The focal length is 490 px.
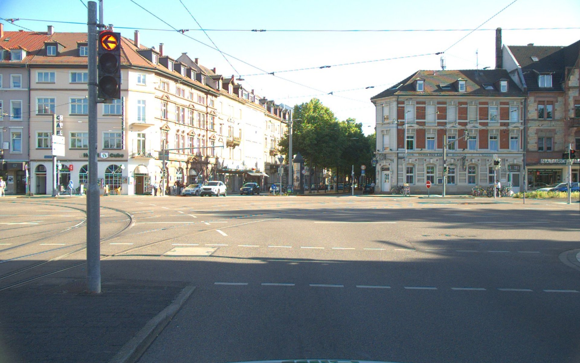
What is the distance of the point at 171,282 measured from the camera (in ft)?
22.5

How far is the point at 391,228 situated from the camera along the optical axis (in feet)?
49.4

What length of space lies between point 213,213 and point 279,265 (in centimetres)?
1220

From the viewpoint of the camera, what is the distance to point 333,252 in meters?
10.2

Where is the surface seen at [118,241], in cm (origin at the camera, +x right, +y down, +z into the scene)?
(-396, 135, 1097)

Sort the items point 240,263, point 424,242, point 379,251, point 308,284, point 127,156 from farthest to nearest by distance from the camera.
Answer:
point 127,156 → point 424,242 → point 379,251 → point 240,263 → point 308,284

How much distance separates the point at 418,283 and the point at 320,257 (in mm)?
2466

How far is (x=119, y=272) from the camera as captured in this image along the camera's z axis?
7565 mm

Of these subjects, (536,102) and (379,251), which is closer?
(379,251)

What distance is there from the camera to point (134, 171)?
57.3 m

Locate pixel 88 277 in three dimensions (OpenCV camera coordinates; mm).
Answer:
(-3049, 1383, 7193)

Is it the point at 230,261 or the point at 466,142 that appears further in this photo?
the point at 466,142

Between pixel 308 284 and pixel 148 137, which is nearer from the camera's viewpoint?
pixel 308 284

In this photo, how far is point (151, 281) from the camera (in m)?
6.88

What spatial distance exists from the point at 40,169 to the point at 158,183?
14.6 meters

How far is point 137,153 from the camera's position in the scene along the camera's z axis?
5746cm

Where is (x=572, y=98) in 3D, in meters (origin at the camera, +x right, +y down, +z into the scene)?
(32.80, -8.99, 57.66)

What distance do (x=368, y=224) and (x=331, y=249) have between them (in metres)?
5.67

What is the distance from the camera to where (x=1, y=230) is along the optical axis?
540 inches

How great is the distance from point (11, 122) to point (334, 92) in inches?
1908

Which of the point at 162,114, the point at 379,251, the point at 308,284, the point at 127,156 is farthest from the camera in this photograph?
the point at 162,114

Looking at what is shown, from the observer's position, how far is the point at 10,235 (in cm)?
1238

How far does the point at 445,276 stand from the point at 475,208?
18.2 metres
